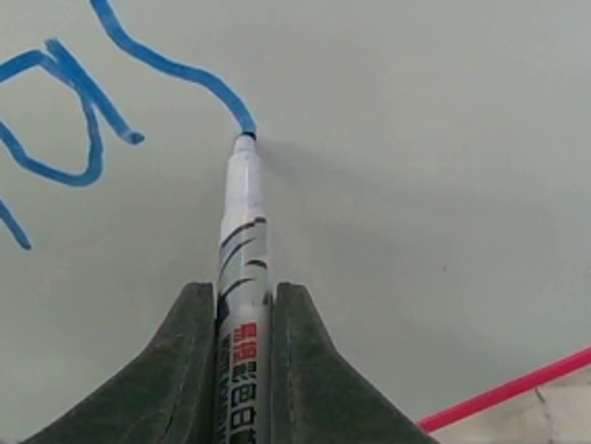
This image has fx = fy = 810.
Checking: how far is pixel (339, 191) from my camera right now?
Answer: 0.196 m
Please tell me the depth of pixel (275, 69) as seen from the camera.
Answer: 0.175 m
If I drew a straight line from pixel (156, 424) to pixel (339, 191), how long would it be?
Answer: 0.116 m
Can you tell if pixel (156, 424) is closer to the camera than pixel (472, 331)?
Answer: yep
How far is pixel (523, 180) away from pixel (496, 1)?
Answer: 0.049 m
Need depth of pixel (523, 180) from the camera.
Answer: 0.201 m
